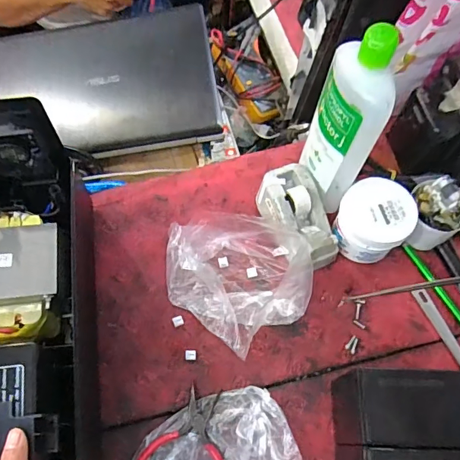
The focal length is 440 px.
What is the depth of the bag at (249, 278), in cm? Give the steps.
Endpoints: (166, 283), (313, 283)
Physical span ≈ 16.0 cm
Span in the image = 313 - 166 = 147 px
Distance = focal length × physical span / span in the image = 440 × 16.0 / 147 = 47.9 cm
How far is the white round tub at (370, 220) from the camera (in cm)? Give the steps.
Endpoints: (375, 177), (375, 263)
Physical span ≈ 9.5 cm
Span in the image = 263 - 177 = 86 px
Distance = focal length × physical span / span in the image = 440 × 9.5 / 86 = 48.6 cm
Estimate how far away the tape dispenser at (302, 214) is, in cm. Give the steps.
Endpoints: (277, 168), (316, 269)
Physical span ≈ 12.4 cm
Span in the image = √((316 - 277)² + (269 - 168)²) = 108 px
Distance = focal length × physical span / span in the image = 440 × 12.4 / 108 = 50.5 cm
